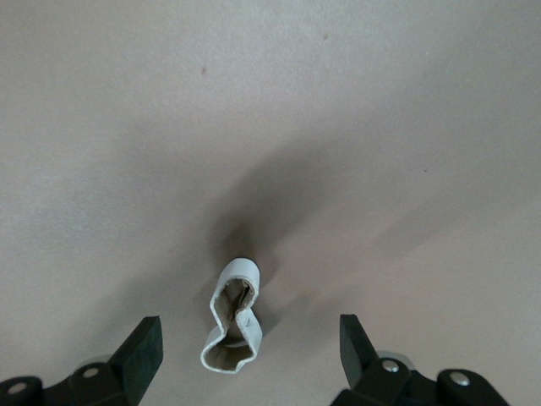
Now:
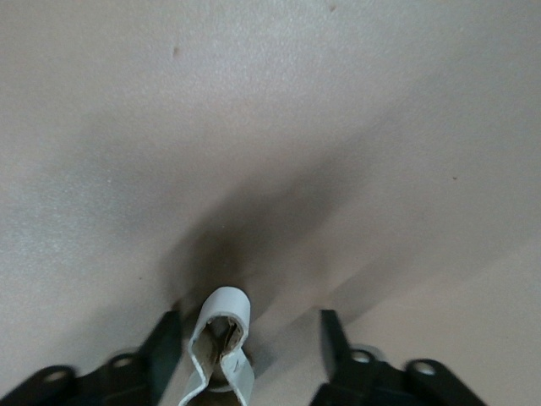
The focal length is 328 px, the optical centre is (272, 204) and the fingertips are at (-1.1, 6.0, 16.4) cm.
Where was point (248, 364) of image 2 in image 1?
[258, 323]
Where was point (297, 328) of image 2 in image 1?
[298, 293]
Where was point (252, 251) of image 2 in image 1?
[261, 229]
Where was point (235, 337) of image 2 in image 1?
[248, 297]
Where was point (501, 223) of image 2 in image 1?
[465, 207]
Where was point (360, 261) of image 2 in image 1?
[350, 238]
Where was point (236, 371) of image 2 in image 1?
[248, 326]
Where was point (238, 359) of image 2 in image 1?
[249, 317]
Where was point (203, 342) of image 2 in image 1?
[221, 302]
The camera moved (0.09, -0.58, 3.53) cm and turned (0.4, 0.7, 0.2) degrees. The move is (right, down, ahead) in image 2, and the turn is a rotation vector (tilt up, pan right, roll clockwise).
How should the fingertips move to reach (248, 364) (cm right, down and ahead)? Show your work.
Match in image 1: (258, 323)
Lens distortion: small
Without the rotation = (258, 323) rotated by (-0.4, -0.7, -0.2) degrees = (254, 326)
Parallax in y = 326 − 364 = -38 px
Pixels from centre = 326 − 204 = 122 px
Depth = (focal length × move down − pixels from centre × move ahead) ÷ parallax = (328 × (-0.58) − 122 × 3.53) ÷ (-38) = (-190.24 − 430.66) ÷ (-38) = -620.9 ÷ (-38) = 16.3 cm
Right of the camera = (x − centre x) × depth ÷ focal length = (248 − 272) × 16.3 ÷ 328 = -1.2 cm
Down from the camera = (y − centre y) × depth ÷ focal length = (364 − 204) × 16.3 ÷ 328 = 8.0 cm
Offset = (right, down, depth) − fingertips = (-1.2, 8.0, 16.3) − (-1.1, 6.0, 16.4) = (-0.1, 2.0, -0.1) cm
Would closing now pinch that exact spot? no
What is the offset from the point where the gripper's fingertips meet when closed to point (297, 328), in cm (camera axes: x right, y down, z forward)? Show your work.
Match in image 1: (298, 293)
Lens distortion: small
Without the rotation = (298, 293) rotated by (-0.4, -0.7, -0.2) degrees = (294, 295)
Parallax in y = 295 − 328 = -33 px
Pixels from centre = 295 − 204 = 91 px
Depth = (focal length × move down − pixels from centre × move ahead) ÷ parallax = (328 × (-0.58) − 91 × 3.53) ÷ (-33) = (-190.24 − 321.23) ÷ (-33) = -511.47 ÷ (-33) = 15.5 cm
Right of the camera = (x − centre x) × depth ÷ focal length = (297 − 272) × 15.5 ÷ 328 = 1.2 cm
Down from the camera = (y − centre y) × depth ÷ focal length = (328 − 204) × 15.5 ÷ 328 = 5.9 cm
Offset = (right, down, depth) − fingertips = (1.2, 5.9, 15.5) − (-1.1, 6.0, 16.4) = (2.3, -0.1, -0.9) cm
Would closing now pinch that exact spot? maybe
